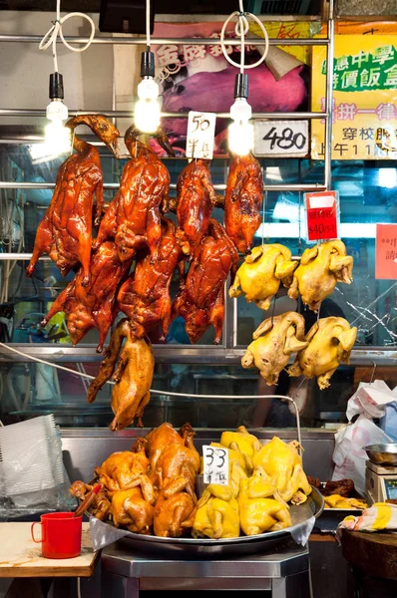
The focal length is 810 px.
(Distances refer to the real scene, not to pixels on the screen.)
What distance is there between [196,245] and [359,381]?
2.22 m

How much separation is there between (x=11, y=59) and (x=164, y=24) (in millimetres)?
1000

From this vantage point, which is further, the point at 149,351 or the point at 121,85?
the point at 121,85

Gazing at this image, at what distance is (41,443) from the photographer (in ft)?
14.3

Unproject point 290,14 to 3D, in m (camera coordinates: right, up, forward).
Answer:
(0.58, 1.78, 5.03)

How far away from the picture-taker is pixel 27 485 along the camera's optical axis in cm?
429

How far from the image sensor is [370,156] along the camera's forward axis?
502 centimetres

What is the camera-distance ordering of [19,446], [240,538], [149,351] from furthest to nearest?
[19,446], [149,351], [240,538]

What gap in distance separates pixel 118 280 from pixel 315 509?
1.28 m

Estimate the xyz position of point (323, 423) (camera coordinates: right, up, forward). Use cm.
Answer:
(82, -81, 525)

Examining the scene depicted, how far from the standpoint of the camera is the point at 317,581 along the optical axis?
446 cm

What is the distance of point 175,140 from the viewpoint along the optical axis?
4.97m

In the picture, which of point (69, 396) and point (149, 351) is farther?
point (69, 396)

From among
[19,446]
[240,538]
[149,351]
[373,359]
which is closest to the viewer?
[240,538]

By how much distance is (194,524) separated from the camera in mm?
3000

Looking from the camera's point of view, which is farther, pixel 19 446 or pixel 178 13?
pixel 178 13

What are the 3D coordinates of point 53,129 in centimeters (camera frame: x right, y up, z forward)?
(-57, 67, 319)

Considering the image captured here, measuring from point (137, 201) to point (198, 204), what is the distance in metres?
0.26

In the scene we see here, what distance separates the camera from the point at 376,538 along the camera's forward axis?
3559 mm

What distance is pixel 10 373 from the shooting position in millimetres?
5273

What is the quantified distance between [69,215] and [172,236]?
0.44 metres

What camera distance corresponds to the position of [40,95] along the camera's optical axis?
512cm

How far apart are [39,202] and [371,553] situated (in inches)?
125
